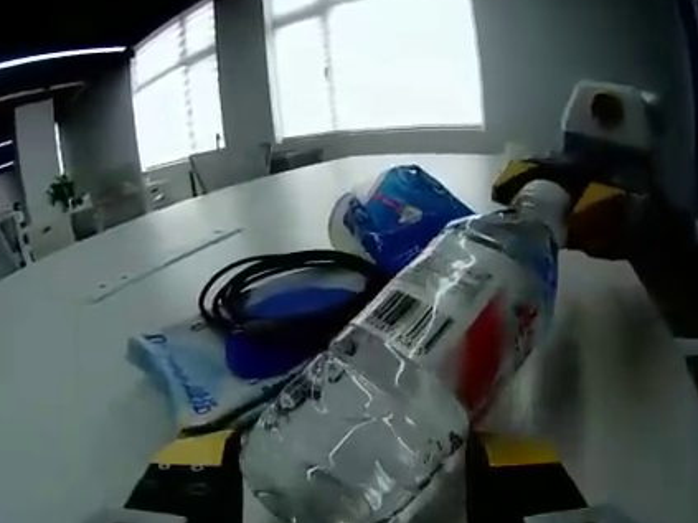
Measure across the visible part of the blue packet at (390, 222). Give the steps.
Real size ≈ 8.3 cm
Endpoints: (361, 246), (440, 183)
Size in the image = √((440 - 361)² + (246 - 183)²) = 101 px
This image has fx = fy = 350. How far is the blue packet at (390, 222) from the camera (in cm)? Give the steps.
Depth = focal length · real size / size in the image = 350 · 8.3 / 101 = 28.8 cm
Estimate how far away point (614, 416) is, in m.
0.141
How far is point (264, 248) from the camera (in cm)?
45.8
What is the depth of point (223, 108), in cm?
298.3
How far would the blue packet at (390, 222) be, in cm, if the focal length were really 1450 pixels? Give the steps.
Depth = focal length · real size / size in the image = 1450 · 8.3 / 101 = 119.2 cm
